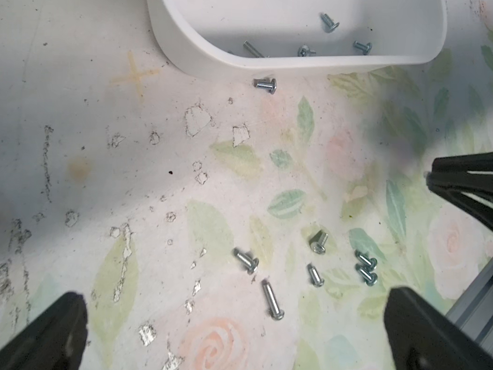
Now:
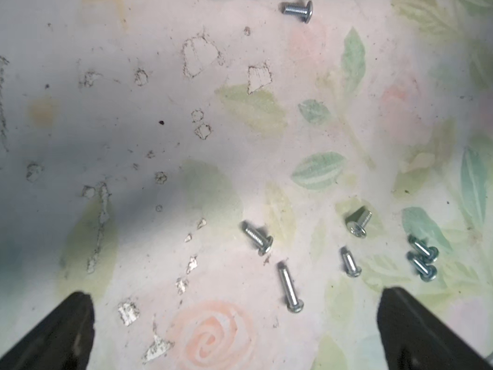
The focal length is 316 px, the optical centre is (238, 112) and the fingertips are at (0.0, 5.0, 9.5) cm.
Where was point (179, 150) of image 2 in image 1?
[184, 194]
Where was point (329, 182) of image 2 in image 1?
[295, 212]
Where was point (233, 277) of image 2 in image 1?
[229, 295]
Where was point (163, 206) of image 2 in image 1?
[173, 240]
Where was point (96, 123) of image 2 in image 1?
[121, 176]
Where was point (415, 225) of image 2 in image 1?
[359, 242]
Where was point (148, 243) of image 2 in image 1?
[162, 272]
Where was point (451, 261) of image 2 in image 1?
[386, 269]
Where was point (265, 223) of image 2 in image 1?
[251, 249]
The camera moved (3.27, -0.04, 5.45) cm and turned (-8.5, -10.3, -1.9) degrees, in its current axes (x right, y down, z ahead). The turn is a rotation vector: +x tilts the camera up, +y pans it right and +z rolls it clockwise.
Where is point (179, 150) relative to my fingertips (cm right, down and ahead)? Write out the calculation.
In image 1: (184, 194)
Lens distortion: small
Without the rotation = (184, 194) rotated by (8.5, 10.3, 1.9) degrees = (240, 144)
Parallax in x = 240 - 179 = 61 px
Pixels from centre = 240 - 238 = 2 px
Depth = (focal length · move right - pixels from centre · move ahead) / parallax = (316 · 3.27 - 2 · 5.45) / 61 = (1033.32 - 10.9) / 61 = 1022.42 / 61 = 16.8 cm
Right of the camera = (x - centre x) · depth / focal length = (179 - 238) · 16.8 / 316 = -3.1 cm
Down from the camera = (y - centre y) · depth / focal length = (150 - 112) · 16.8 / 316 = 2.0 cm
From the fingertips = (right, down, depth) - fingertips = (-3.1, 2.0, 16.8) - (0.0, 5.0, 9.5) = (-3.1, -3.0, 7.3) cm
Between the fingers? no
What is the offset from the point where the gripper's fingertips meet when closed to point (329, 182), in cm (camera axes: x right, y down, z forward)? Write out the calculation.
In image 1: (295, 212)
Lens distortion: small
Without the rotation = (295, 212) rotated by (8.5, 10.3, 1.9) degrees = (350, 169)
Parallax in x = 350 - 329 = 21 px
Pixels from centre = 350 - 238 = 112 px
Depth = (focal length · move right - pixels from centre · move ahead) / parallax = (316 · 3.27 - 112 · 5.45) / 21 = (1033.32 - 610.4) / 21 = 422.92 / 21 = 20.1 cm
Right of the camera ≈ 5.7 cm
Down from the camera ≈ 4.1 cm
From the fingertips = (right, down, depth) - fingertips = (5.7, 4.1, 20.1) - (0.0, 5.0, 9.5) = (5.7, -0.9, 10.6) cm
Between the fingers? no
